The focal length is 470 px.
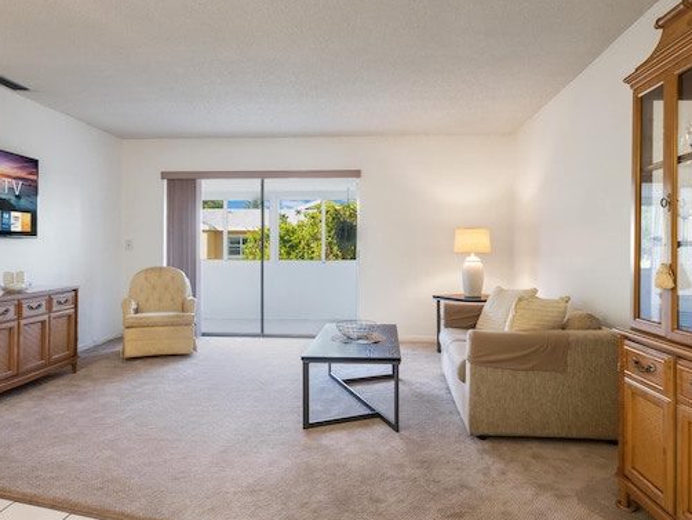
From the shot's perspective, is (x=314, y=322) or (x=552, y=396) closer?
(x=552, y=396)

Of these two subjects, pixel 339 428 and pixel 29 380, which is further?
pixel 29 380

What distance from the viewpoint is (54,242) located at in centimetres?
486

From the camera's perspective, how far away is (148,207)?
6.17 m

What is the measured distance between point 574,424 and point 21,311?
403 centimetres

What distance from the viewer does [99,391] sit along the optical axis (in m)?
3.90

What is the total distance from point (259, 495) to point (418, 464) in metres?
0.86

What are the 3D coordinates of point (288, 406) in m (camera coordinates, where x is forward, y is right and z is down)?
(3.54, -0.42, 1.07)

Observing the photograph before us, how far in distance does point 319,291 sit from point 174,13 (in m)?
5.51

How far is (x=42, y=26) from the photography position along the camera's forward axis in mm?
2909

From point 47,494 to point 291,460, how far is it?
3.85 feet

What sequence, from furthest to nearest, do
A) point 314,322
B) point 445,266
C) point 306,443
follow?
1. point 314,322
2. point 445,266
3. point 306,443

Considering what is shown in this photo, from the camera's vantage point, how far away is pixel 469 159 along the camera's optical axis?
5829 millimetres

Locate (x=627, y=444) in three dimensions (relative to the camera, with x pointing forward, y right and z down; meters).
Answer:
(2.15, 1.26, 0.82)

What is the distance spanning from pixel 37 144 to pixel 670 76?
201 inches

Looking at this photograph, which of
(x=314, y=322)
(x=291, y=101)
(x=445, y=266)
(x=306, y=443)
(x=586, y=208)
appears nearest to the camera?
(x=306, y=443)

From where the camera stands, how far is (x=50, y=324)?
4076 millimetres

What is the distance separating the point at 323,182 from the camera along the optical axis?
7915mm

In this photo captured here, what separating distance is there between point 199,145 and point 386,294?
3082 millimetres

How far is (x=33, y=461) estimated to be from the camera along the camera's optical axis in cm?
263

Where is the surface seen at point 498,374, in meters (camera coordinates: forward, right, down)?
(2.89, 0.92, 0.69)

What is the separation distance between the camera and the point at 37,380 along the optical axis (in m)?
4.23
